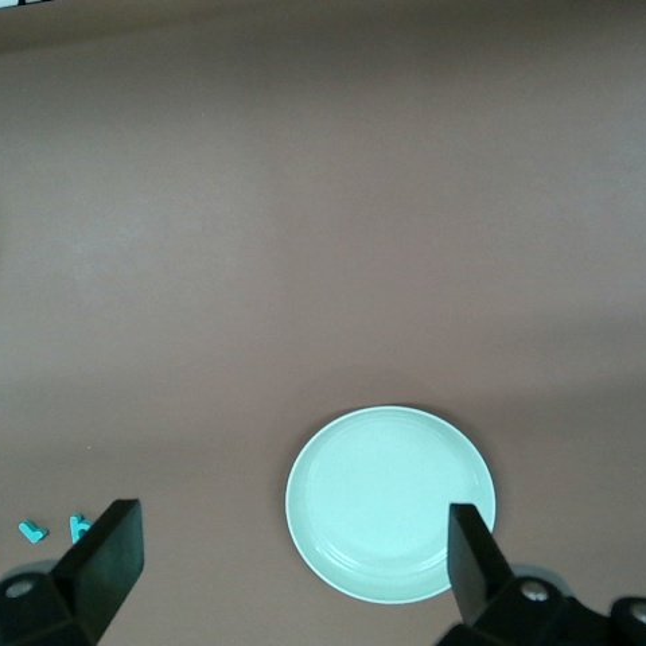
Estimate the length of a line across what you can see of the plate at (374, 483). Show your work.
Physical size ≈ 19.9 cm
Opposite edges: (328, 582), (446, 421)
Apparent size = √((446 - 328)² + (582 - 421)²) = 200 px
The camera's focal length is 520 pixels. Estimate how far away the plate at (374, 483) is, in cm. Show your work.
Depth = focal length · physical size / apparent size = 520 · 19.9 / 200 = 51.7 cm
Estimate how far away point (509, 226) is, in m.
0.476
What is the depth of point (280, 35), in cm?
47.1
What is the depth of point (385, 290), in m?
0.491
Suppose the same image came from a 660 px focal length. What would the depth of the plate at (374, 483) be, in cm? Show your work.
Depth = focal length · physical size / apparent size = 660 · 19.9 / 200 = 65.7 cm
